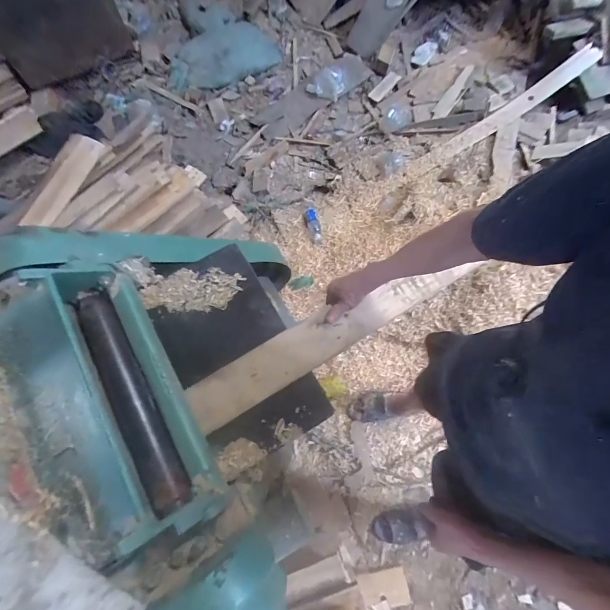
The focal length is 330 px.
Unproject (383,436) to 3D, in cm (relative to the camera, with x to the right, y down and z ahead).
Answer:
(28.9, 48.6, 122.6)

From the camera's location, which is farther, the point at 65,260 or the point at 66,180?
the point at 66,180

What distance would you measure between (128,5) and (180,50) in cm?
29.0

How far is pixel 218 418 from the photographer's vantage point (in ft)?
2.118

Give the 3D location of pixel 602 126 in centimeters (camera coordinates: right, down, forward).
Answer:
(124.5, -74.6, 139.2)

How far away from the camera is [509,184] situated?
1.405 m

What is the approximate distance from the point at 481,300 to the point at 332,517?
903mm

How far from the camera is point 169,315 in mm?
727

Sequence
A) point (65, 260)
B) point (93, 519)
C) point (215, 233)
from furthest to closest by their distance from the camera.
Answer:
point (215, 233) → point (65, 260) → point (93, 519)

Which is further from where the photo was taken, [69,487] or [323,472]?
[323,472]

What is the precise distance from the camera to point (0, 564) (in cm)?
42.1

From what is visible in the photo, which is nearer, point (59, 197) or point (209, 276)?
point (209, 276)

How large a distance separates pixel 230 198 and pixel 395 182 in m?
0.771

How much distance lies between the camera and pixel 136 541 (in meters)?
0.430

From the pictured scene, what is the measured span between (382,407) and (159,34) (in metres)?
2.138

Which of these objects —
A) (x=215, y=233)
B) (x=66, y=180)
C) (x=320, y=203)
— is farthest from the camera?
(x=320, y=203)

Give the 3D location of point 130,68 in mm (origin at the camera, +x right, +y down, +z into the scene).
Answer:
(-846, -1149, 1616)

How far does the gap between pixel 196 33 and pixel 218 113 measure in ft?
1.698

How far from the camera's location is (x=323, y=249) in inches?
56.97

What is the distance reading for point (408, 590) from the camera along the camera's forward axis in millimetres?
1070

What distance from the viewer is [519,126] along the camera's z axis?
58.58 inches

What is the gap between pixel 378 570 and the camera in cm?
109.4

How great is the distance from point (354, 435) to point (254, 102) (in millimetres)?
1608
